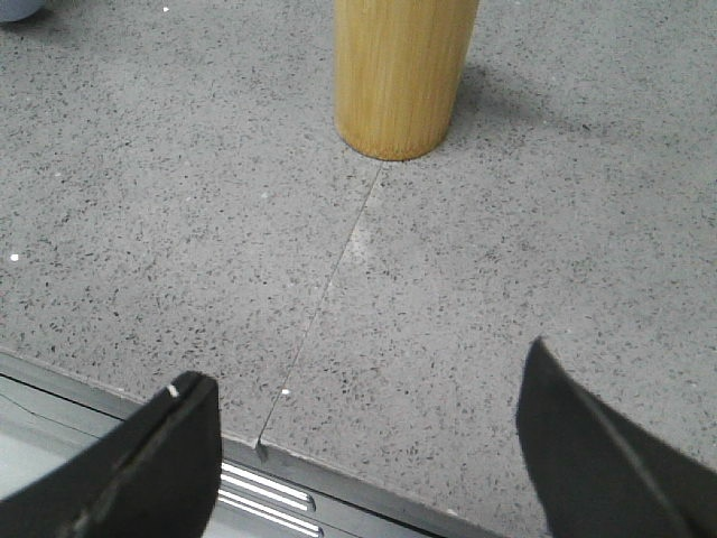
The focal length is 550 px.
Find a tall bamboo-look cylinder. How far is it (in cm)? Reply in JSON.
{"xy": [399, 50], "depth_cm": 29.5}
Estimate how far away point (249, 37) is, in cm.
43.5
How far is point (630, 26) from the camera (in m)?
0.454
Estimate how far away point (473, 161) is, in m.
0.370
